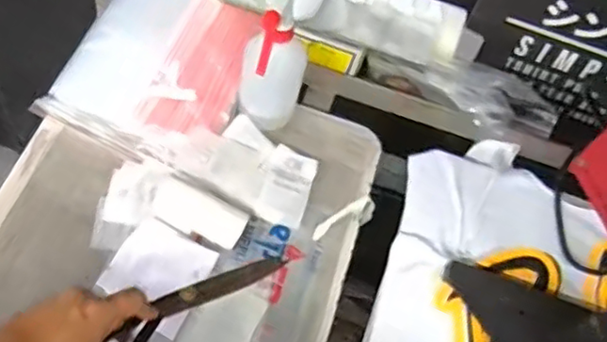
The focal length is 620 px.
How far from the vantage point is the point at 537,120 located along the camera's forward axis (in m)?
0.839

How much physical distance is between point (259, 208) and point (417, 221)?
190 millimetres

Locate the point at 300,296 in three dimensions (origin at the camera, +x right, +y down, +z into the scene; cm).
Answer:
(-0.4, 13.9, 68.8)

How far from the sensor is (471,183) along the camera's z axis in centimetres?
78.7

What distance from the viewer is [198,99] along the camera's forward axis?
2.429 ft

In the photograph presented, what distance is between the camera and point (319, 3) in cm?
78.6

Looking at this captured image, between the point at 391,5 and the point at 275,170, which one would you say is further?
the point at 391,5

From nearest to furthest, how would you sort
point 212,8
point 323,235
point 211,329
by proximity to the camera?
point 211,329, point 323,235, point 212,8

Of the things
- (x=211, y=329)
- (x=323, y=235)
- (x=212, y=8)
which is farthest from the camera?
(x=212, y=8)

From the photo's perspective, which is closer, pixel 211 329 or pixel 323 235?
pixel 211 329

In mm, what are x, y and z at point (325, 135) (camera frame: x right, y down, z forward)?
(26, -45, 779)

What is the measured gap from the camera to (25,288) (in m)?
0.657

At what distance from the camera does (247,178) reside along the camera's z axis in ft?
2.380

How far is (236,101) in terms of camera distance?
2.497 ft

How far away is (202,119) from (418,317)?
33.7cm

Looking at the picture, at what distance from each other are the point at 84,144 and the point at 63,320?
31.9 centimetres

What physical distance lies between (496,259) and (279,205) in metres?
0.261

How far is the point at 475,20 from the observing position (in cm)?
80.5

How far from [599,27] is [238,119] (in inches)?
17.17

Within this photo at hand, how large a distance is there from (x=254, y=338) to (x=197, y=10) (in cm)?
42.4

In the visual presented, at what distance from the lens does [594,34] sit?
77.0 centimetres

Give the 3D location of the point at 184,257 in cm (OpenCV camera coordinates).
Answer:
(-13.2, 9.6, 67.5)

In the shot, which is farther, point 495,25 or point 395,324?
point 495,25
